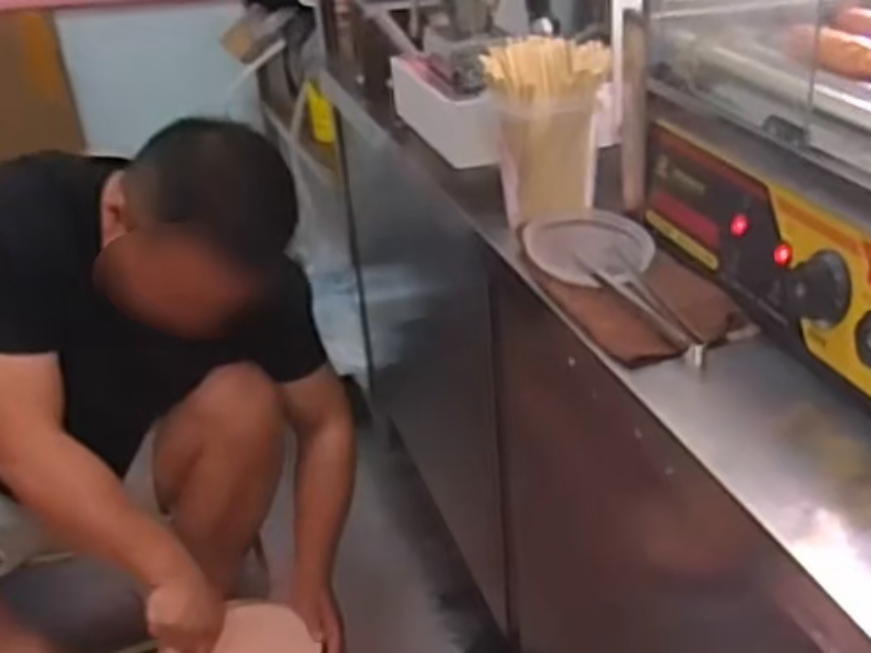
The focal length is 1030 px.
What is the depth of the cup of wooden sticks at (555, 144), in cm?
102.9
